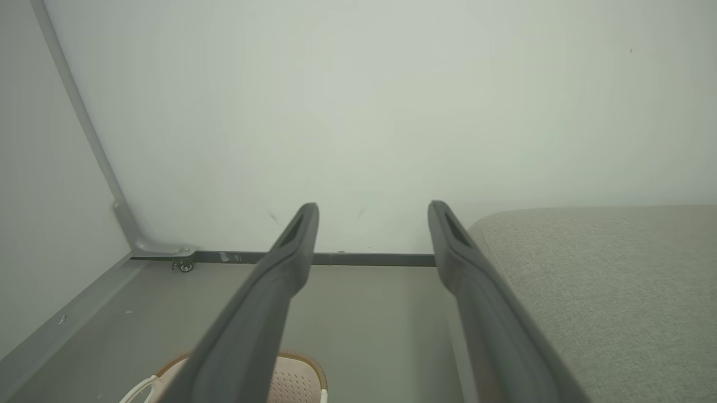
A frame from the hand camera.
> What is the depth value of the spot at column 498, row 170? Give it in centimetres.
70.1
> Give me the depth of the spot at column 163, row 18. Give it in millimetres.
614
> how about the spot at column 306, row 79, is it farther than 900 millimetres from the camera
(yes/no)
no
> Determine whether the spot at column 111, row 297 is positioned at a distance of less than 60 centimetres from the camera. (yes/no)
no
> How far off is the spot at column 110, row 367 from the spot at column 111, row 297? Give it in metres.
0.275
